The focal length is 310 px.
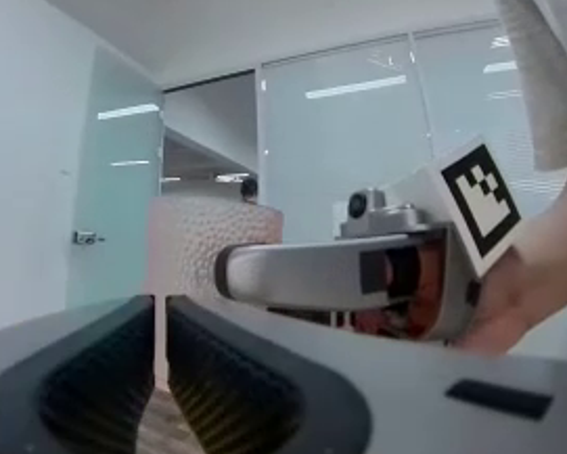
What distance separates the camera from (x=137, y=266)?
86.38 inches

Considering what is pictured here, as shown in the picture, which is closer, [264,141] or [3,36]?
[3,36]

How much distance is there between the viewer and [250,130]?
341.9 centimetres

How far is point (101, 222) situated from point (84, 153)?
0.481 metres

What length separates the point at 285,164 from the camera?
216.6cm

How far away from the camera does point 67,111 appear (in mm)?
1493

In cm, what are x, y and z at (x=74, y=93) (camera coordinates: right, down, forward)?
(-125.2, -80.5, 152.3)

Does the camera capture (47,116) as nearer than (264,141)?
Yes

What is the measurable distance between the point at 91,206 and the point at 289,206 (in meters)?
1.298

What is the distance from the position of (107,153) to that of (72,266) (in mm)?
797

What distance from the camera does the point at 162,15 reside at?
2348mm

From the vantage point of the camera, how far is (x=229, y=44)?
88.27 inches

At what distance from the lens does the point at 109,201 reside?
1895 millimetres

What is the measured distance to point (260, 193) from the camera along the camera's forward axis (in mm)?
2198

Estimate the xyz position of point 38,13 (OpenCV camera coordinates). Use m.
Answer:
(-1.358, -1.237, 1.172)

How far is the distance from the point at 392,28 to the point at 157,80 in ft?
6.191

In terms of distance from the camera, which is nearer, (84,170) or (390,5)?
(84,170)

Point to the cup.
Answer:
(212, 233)
